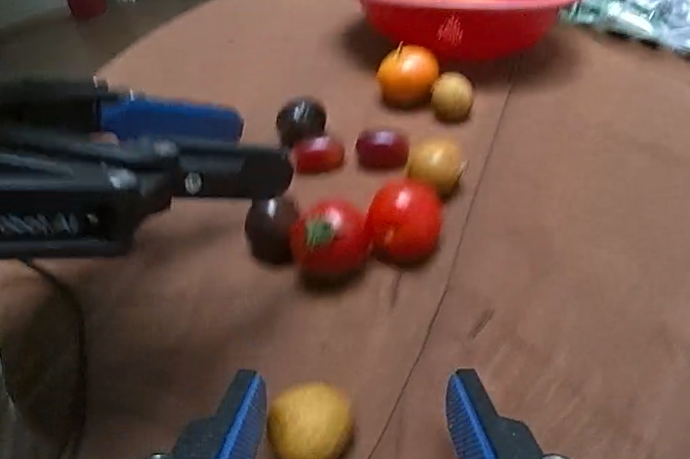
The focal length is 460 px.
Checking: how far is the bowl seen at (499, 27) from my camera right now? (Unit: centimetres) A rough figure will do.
It's roughly 26 centimetres from the lens.
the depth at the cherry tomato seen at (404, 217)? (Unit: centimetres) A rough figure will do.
Depth: 17 centimetres.
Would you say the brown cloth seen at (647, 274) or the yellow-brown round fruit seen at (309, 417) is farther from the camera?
Farther: the brown cloth
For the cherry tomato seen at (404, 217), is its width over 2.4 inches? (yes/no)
No
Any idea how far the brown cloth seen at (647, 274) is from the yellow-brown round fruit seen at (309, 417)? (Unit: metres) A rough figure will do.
Close to 0.15 metres.
